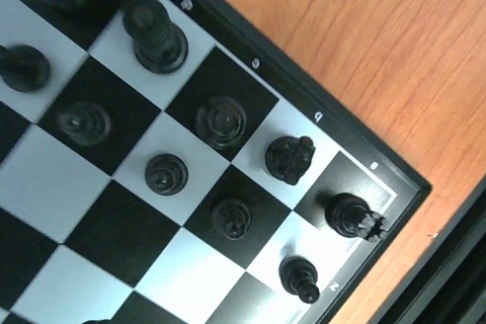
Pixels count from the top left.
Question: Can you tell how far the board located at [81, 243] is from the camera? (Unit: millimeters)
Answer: 146

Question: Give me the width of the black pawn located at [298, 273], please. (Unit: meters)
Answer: 0.015

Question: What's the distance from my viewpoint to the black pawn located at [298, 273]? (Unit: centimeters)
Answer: 15.7

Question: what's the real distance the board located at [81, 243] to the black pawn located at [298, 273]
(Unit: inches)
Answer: 3.3

